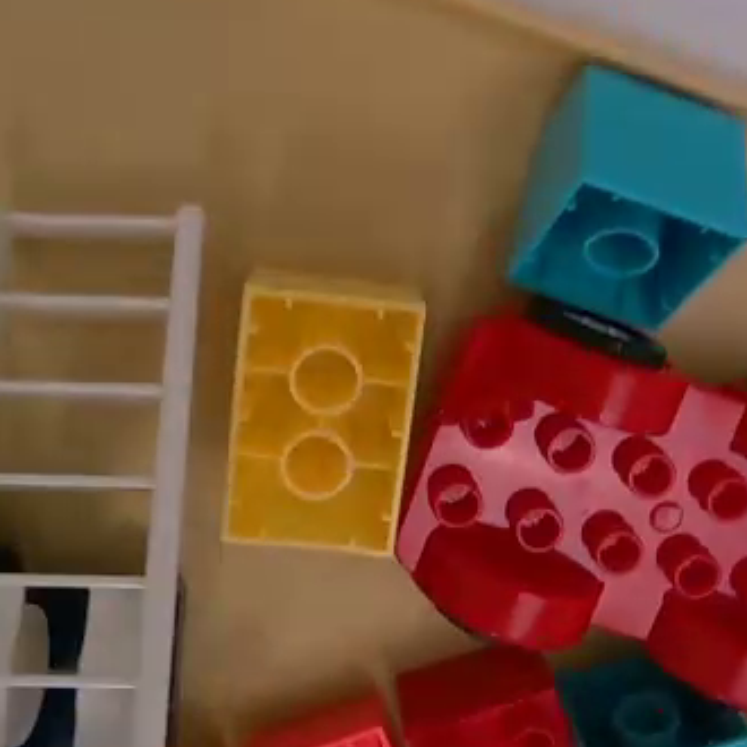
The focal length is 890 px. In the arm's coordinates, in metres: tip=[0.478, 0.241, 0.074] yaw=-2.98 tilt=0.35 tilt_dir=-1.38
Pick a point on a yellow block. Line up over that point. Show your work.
Yellow block: at (320, 417)
Spot straight below the gripper: (363, 428)
Error right in the image ≈ -0.008 m
Error up in the image ≈ 0.001 m
Image right, in the arm's axes = (cos(yaw), sin(yaw)) = (cos(-2.98), sin(-2.98)) = (-0.987, -0.161)
Image up, in the arm's axes = (-sin(yaw), cos(yaw)) = (0.161, -0.987)
Move = error right * image right + error up * image up = -0.008 * (-0.987, -0.161) + 0.001 * (0.161, -0.987) = (0.008, 0.000) m
New position = tip + move = (0.478, 0.241) + (0.008, 0.000) = (0.486, 0.241) m
Distance to move = sqrt(0.008^2 + 0.000^2) = 0.008 m
Lined up to begin with (within 0.02 m)? 0.008 < 0.02, so yes
